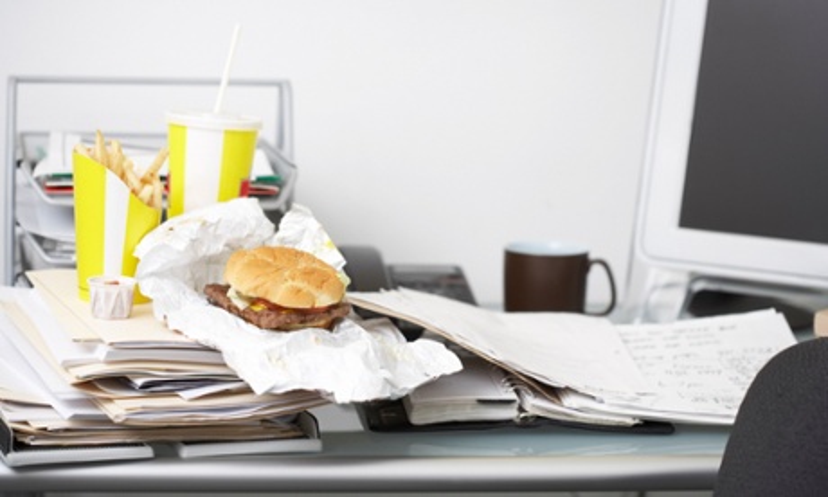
Input: How long would a straight line from the crumpled wax paper wrapper at (261, 350) to the paper cup lid at (215, 121) be?
Output: 28 cm
Input: What's the range from the camera to the point at (128, 186)?
Output: 170 cm
Input: Where along the depth axis is the dark brown coffee mug at (549, 278), counting from the camera?
Output: 205 cm
Input: Could you work out the distance between the dark brown coffee mug at (549, 278) and the hamburger at (279, 289)?
Output: 50 cm
Input: Next: the crumpled wax paper wrapper at (261, 350) or the point at (578, 258), which is closer to the camera?
Output: the crumpled wax paper wrapper at (261, 350)
